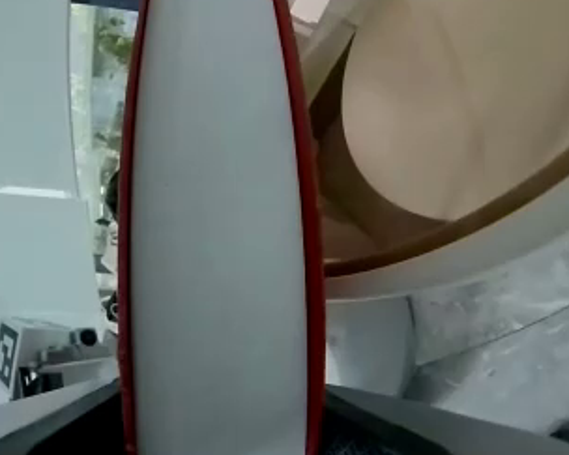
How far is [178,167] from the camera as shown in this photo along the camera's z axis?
71mm

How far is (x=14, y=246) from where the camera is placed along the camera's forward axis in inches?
45.19

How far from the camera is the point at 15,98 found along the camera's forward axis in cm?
61.4

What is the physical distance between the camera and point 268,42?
0.287 ft

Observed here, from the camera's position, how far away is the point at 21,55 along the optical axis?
1.736ft

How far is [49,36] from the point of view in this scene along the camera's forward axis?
0.533 metres

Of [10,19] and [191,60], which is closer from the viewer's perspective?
[191,60]

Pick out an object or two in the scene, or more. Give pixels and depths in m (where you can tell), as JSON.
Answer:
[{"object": "white page block", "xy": [216, 233], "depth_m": 0.072}, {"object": "bench", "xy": [493, 83]}]

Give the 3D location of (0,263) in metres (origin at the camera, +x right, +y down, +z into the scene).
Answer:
(-1.787, 0.213, 1.232)

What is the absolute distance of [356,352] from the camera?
0.394 metres

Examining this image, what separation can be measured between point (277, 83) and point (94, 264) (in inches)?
73.21

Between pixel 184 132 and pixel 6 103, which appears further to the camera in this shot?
pixel 6 103

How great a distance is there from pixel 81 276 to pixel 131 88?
201.8 cm

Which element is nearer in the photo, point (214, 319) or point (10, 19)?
point (214, 319)

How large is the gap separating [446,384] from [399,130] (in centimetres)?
43.1

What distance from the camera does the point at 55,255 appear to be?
1.320m

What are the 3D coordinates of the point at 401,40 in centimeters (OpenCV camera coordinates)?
(19.4, -28.9, 40.5)

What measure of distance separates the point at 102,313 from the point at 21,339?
252.3 centimetres
